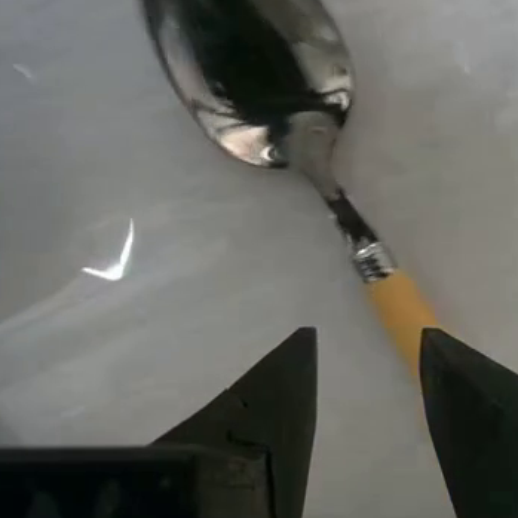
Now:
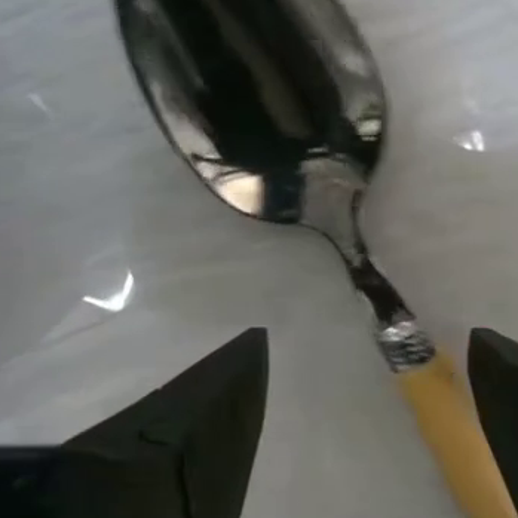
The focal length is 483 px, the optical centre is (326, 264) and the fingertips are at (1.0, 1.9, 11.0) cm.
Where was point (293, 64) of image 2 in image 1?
[278, 36]
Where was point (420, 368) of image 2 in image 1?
[386, 280]
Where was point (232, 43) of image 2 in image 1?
[231, 19]
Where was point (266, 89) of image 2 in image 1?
[259, 54]
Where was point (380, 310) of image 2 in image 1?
[350, 235]
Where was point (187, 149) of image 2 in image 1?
[194, 107]
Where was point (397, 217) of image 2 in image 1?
[364, 157]
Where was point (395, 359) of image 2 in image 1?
[366, 273]
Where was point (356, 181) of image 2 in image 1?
[333, 129]
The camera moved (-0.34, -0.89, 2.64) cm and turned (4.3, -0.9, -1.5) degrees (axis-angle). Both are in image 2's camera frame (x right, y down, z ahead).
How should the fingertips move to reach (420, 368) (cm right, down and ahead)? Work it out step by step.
In image 1: (386, 280)
Lens distortion: small
Without the rotation = (386, 280) rotated by (-4.3, 0.9, 1.5) degrees = (393, 318)
Parallax in y = 318 - 368 = -50 px
Pixels from centre = 318 - 264 = 54 px
Depth = (focal length * move down - pixels from centre * move ahead) / parallax = (483 * (-0.89) - 54 * 2.64) / (-50) = (-429.87 - 142.56) / (-50) = -572.43 / (-50) = 11.4 cm
Right of the camera = (x - centre x) * depth / focal length = (420 - 326) * 11.4 / 483 = 2.2 cm
Down from the camera = (y - centre y) * depth / focal length = (368 - 264) * 11.4 / 483 = 2.5 cm
From the fingertips = (right, down, depth) - fingertips = (2.2, 2.5, 11.4) - (1.0, 1.9, 11.0) = (1.2, 0.6, 0.4) cm
If I closed now, would that point be between the fingertips? yes
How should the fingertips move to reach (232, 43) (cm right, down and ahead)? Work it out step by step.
In image 1: (231, 19)
Lens distortion: too large to triangulate
Estimated depth ≈ 9.6 cm
Right of the camera = (x - centre x) * depth / focal length = (232 - 326) * 9.6 / 483 = -1.9 cm
Down from the camera = (y - centre y) * depth / focal length = (43 - 264) * 9.6 / 483 = -4.4 cm
From the fingertips = (right, down, depth) - fingertips = (-1.9, -4.4, 9.6) - (1.0, 1.9, 11.0) = (-2.9, -6.3, -1.4) cm
If I closed now, would that point be between the fingertips? no
